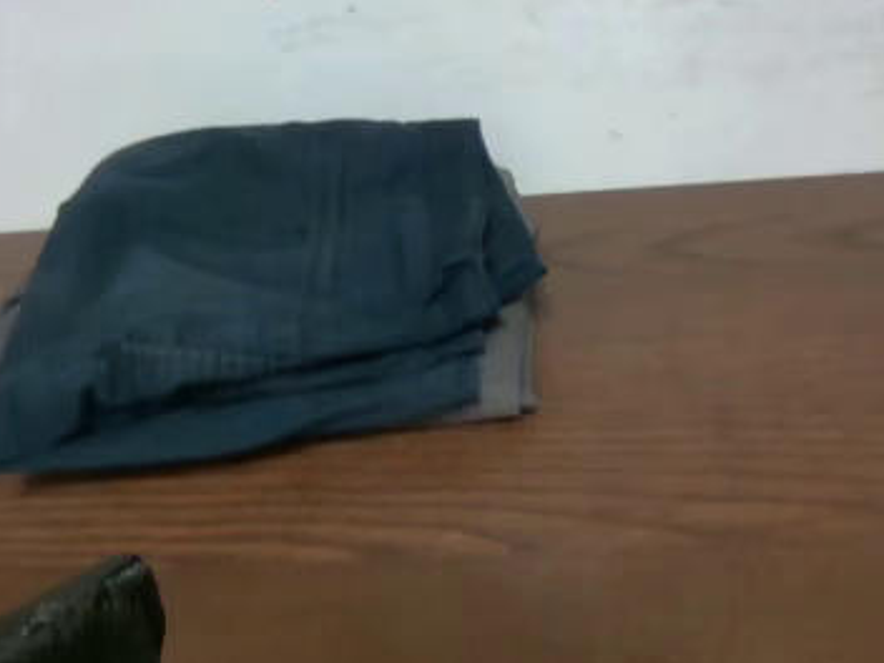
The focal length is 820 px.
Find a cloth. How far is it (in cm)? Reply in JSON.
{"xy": [282, 264], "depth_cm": 43.3}
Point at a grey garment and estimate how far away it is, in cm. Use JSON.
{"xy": [506, 400], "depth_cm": 38.5}
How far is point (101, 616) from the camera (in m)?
0.08
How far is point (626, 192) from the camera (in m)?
0.60
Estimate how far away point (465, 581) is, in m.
0.31
